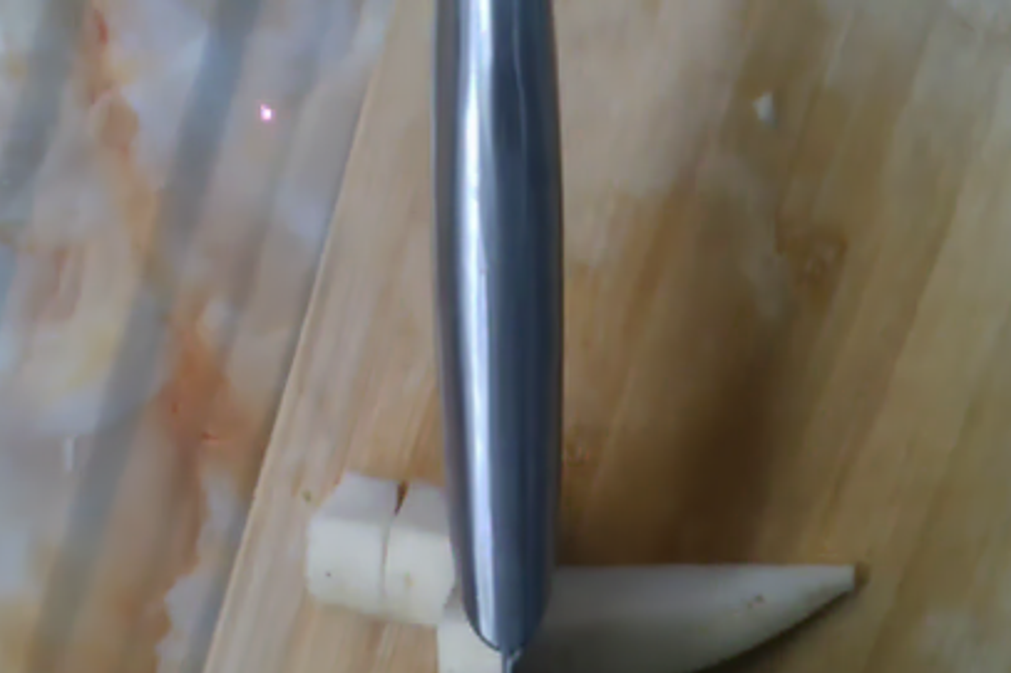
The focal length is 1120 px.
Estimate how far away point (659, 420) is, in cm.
27.4
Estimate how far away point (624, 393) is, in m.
0.272
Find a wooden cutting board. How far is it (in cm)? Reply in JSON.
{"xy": [942, 294], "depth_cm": 26.7}
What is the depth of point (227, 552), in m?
0.298
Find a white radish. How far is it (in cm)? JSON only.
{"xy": [346, 557], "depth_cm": 26.0}
